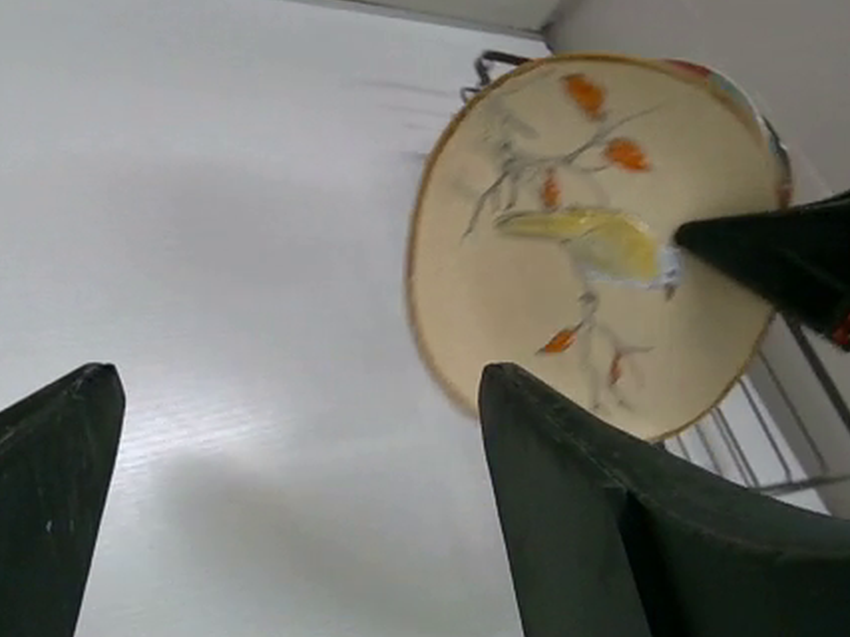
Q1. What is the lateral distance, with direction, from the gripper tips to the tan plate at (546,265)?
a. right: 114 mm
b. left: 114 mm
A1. a

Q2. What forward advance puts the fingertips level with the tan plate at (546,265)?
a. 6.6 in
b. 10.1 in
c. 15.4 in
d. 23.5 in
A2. a

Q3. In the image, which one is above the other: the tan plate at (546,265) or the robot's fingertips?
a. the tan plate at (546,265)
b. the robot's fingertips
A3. a

